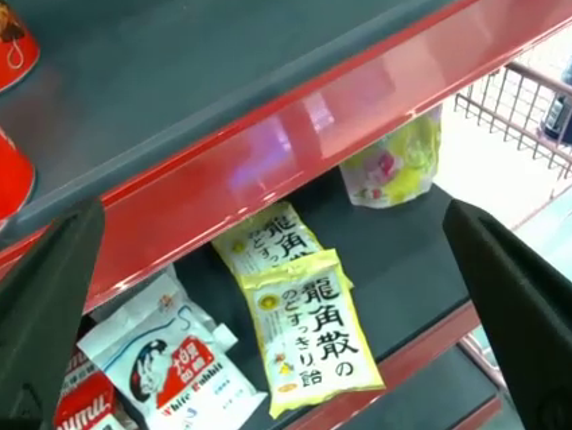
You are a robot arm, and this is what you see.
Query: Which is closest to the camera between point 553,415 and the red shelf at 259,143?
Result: point 553,415
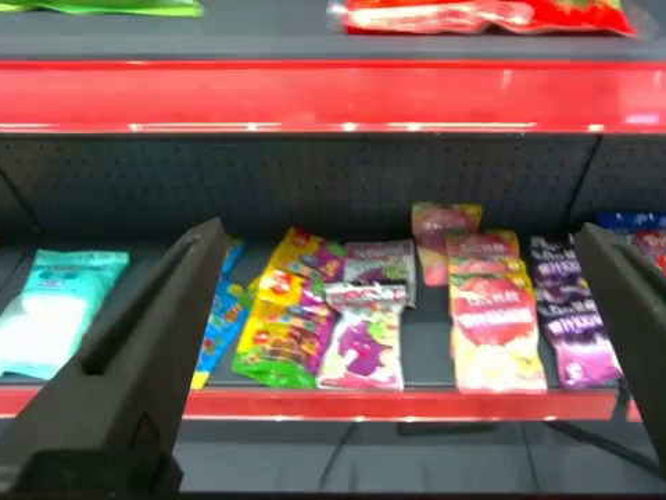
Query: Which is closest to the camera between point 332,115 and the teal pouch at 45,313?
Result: point 332,115
